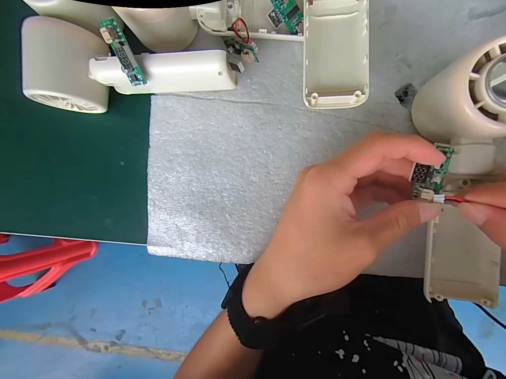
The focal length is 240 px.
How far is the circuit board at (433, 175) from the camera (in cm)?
14.7
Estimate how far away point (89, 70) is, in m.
0.151
